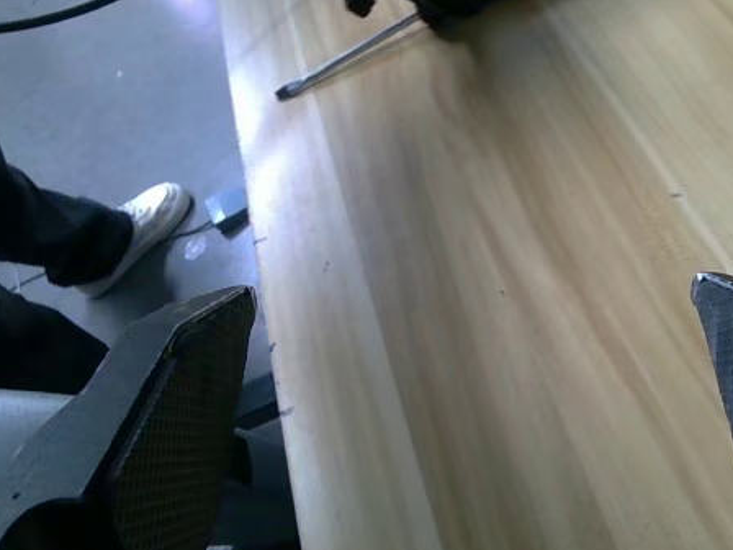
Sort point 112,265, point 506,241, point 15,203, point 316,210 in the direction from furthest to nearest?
point 112,265
point 15,203
point 316,210
point 506,241

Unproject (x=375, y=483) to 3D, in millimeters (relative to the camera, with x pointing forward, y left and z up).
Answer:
(252, -4, -81)

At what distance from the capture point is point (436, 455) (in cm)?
24.7

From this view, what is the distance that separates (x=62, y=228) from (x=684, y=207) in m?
1.14

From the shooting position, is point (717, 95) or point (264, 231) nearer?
point (717, 95)

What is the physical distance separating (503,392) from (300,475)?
9.0cm

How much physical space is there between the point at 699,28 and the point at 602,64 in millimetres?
47

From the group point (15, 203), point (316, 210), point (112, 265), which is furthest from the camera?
point (112, 265)

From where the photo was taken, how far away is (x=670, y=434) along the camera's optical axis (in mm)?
215

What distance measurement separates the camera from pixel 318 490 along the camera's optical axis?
26.1cm

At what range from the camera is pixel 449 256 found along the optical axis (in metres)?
0.29

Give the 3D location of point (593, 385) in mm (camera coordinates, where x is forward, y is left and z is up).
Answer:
(234, -84, -41)

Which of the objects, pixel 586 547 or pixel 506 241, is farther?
pixel 506 241

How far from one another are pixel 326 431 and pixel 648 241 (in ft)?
0.50

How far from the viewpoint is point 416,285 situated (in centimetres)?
28.6

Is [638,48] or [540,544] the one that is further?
[638,48]

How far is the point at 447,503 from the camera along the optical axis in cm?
23.6

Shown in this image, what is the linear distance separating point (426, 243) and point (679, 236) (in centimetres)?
10.8

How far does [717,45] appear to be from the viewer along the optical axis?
0.28m

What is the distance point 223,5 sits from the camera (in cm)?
46.6

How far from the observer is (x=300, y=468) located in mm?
269

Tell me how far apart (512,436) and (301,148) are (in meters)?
0.20

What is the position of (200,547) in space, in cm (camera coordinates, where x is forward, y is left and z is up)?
(8.0, 2.0, -3.3)
